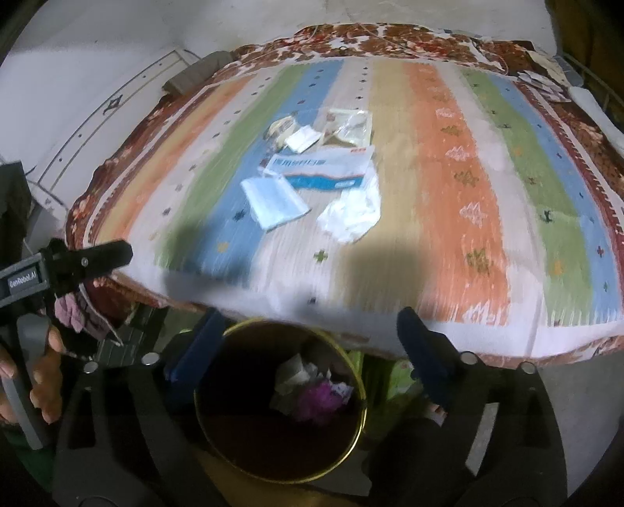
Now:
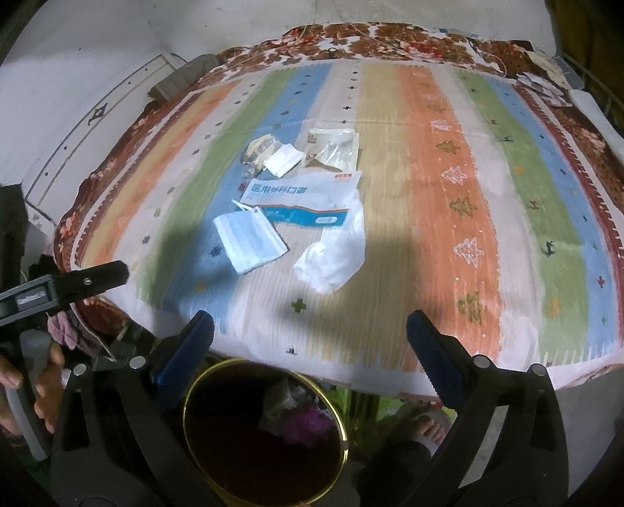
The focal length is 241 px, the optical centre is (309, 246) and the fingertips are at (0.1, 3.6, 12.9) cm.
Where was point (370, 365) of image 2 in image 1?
[389, 312]
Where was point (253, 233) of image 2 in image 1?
[277, 195]
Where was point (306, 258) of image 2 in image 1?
[328, 213]
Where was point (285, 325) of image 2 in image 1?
[307, 275]
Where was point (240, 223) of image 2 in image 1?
[265, 186]
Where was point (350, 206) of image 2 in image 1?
[366, 172]
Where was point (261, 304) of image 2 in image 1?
[284, 256]
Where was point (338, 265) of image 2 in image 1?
[357, 219]
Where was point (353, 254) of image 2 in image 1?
[370, 211]
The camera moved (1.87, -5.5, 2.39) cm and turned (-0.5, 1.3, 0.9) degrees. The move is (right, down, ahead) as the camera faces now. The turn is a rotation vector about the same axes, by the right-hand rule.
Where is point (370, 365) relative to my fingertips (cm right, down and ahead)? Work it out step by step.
Same point in image 1: (389, 312)
Lens distortion: too large to triangulate
Depth by eye ≈ 22.2 cm
Right of the camera ≈ 6.3 cm
Down from the camera ≈ 12.3 cm
From the fingertips = (right, down, depth) - fingertips = (6.3, 12.3, 22.2) - (0.1, 3.6, 12.9) = (6.2, 8.7, 9.3) cm
Is that point where the fingertips would close? no
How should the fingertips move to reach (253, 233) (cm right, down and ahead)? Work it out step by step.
Same point in image 1: (277, 195)
Lens distortion: small
Corrected for the turn = (277, 195) rotated by (0.5, -1.3, -0.9) degrees = (271, 193)
Parallax in y = 193 - 233 = -40 px
Pixels from centre = 193 - 246 = -53 px
Depth = (focal length * move down - pixels from centre * move ahead) / parallax = (241 * (-5.5) - (-53) * 2.39) / (-40) = (-1325.5 - (-126.67)) / (-40) = -1198.83 / (-40) = 30.0 cm
Right of the camera ≈ -7.1 cm
Down from the camera ≈ -1.7 cm
From the fingertips = (right, down, depth) - fingertips = (-7.1, -1.7, 30.0) - (0.1, 3.6, 12.9) = (-7.2, -5.3, 17.1) cm
Is that point where the fingertips would close? no
